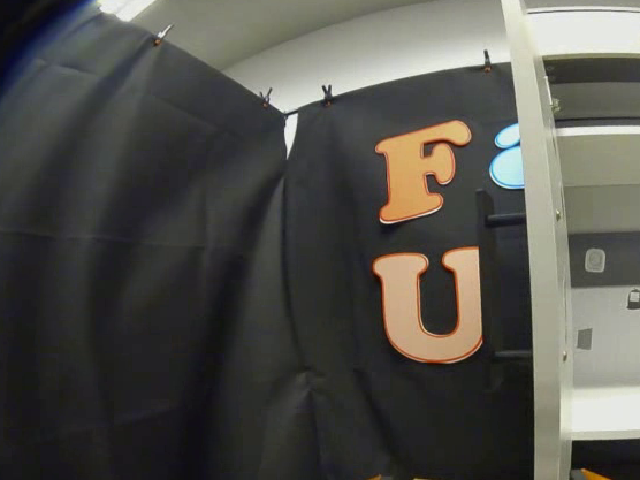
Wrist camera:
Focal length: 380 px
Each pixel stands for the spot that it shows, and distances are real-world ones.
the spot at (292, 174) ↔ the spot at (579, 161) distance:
1.05 m
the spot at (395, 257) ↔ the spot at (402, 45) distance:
1.08 m
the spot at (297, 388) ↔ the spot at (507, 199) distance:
0.89 m
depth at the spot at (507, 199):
0.91 m
